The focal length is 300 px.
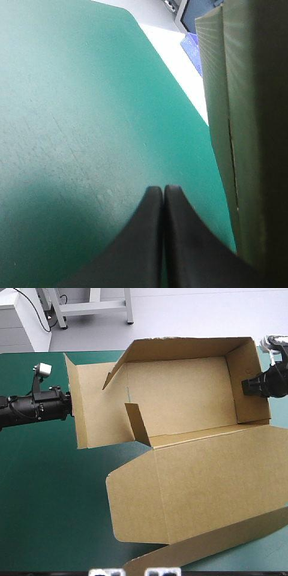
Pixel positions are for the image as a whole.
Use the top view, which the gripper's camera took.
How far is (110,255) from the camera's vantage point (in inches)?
2.87

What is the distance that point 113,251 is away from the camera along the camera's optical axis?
2.95 inches

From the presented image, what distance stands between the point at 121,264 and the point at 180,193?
0.045 metres

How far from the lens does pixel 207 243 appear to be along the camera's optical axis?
0.250 ft

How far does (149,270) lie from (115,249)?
0.013 m

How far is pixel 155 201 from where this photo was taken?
0.101 metres

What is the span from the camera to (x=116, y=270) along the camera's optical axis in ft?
0.216

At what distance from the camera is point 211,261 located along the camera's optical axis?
2.67 inches

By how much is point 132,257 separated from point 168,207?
0.029 m

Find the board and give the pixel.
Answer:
(282, 150)

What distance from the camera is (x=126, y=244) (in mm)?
78

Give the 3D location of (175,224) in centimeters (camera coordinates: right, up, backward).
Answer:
(0.9, -2.3, -8.7)

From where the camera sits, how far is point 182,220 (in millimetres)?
89

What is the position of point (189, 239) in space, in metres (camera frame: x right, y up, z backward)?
(0.012, -0.025, -0.079)
